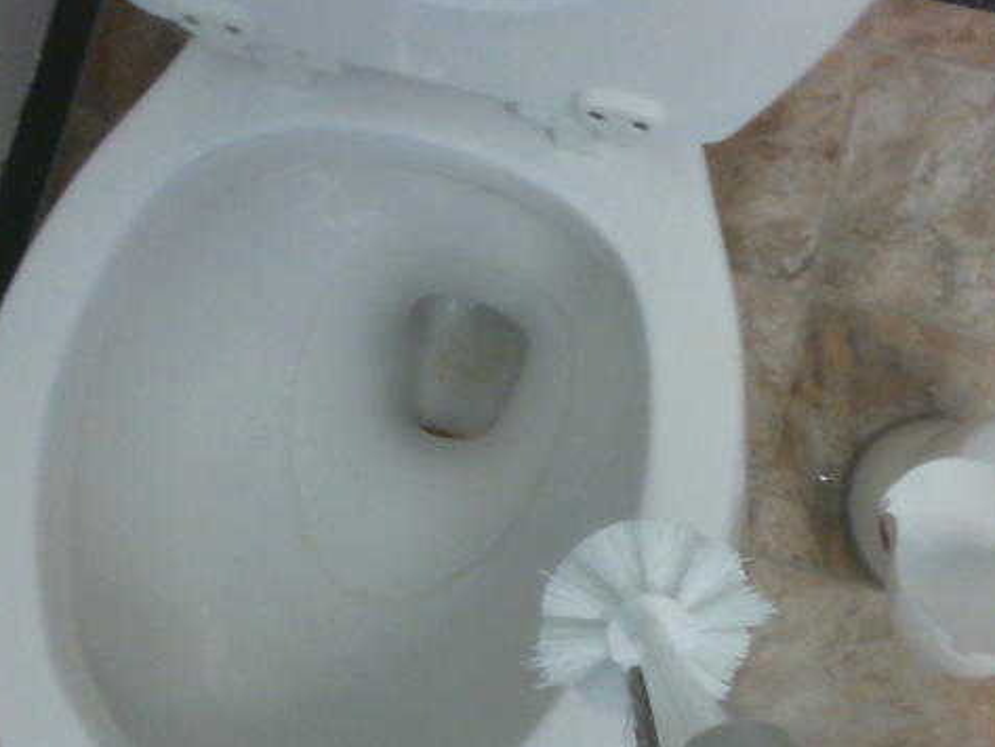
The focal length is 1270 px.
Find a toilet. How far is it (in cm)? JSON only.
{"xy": [249, 586], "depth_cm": 71.9}
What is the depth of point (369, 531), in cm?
76.7
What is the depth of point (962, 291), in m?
0.956
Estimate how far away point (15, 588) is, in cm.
58.9
